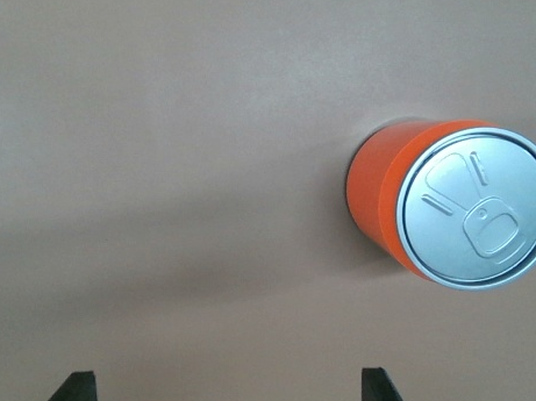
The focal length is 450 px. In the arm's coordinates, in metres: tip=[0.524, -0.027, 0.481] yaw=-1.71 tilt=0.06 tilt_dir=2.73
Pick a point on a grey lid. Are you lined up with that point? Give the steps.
Grey lid: pixel (480, 199)
Where the gripper would land: (253, 197)
Offset right in the image: about 0.229 m
Offset up in the image: about 0.020 m
Image right, in the arm's axes = (cos(yaw), sin(yaw)) = (cos(-1.71), sin(-1.71)) = (-0.139, -0.990)
Image up, in the arm's axes = (-sin(yaw), cos(yaw)) = (0.990, -0.139)
Move = offset right * image right + offset up * image up = 0.229 * (-0.139, -0.990) + 0.020 * (0.990, -0.139) = (-0.012, -0.229) m
Goal = tip + move = (0.524, -0.027) + (-0.012, -0.229) = (0.512, -0.256) m
Length of the move = sqrt((-0.012)^2 + (-0.229)^2) = 0.229 m
Lined up (within 0.02 m)? 0.229 >= 0.02, so no
